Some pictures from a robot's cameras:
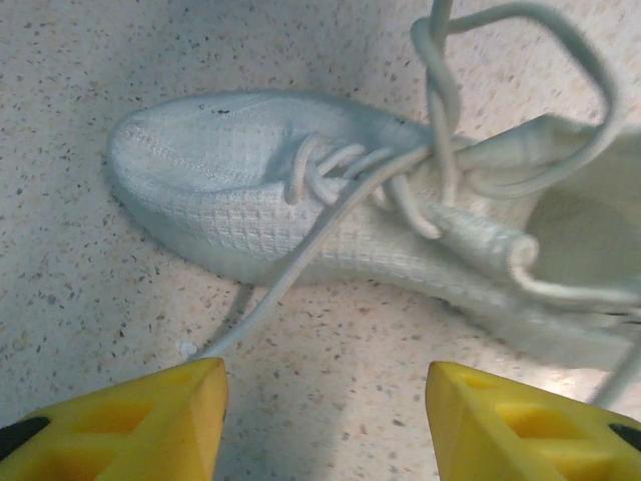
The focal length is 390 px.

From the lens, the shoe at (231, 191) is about 14.6 cm away.
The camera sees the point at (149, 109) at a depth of 17.6 cm.
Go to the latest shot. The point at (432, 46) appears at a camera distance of 10.9 cm.
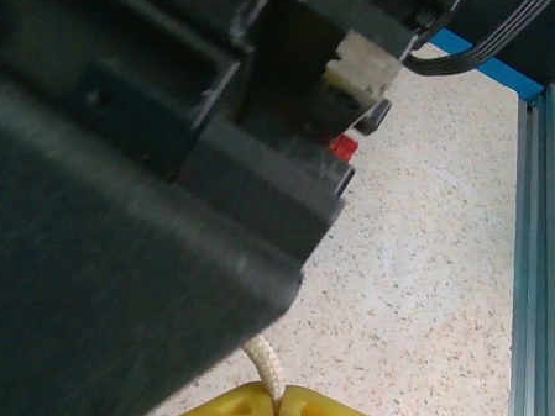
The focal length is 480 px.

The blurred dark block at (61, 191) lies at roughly 5.0 cm from the camera.
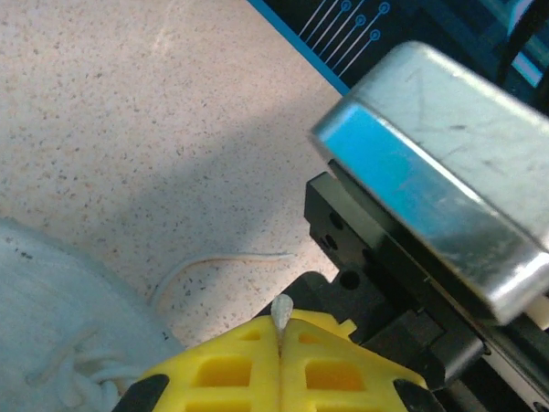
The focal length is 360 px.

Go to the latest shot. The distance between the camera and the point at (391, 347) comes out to 9.5 cm.
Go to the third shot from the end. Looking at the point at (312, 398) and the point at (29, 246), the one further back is the point at (29, 246).
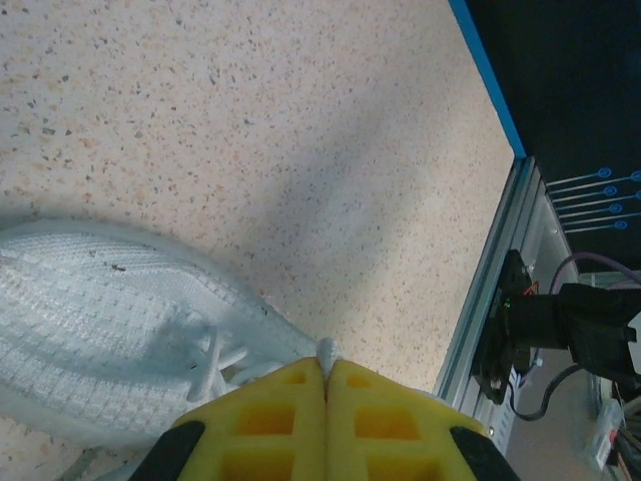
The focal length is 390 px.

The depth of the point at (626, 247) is 67.8 cm.
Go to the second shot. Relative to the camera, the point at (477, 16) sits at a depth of 60.8 cm.
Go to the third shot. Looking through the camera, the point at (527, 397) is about 9.6 cm away.
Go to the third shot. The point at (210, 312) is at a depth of 24.0 cm.
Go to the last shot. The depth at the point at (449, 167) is 44.1 cm.
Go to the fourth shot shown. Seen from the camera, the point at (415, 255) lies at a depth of 37.1 cm.
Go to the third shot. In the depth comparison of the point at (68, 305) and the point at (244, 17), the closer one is the point at (68, 305).
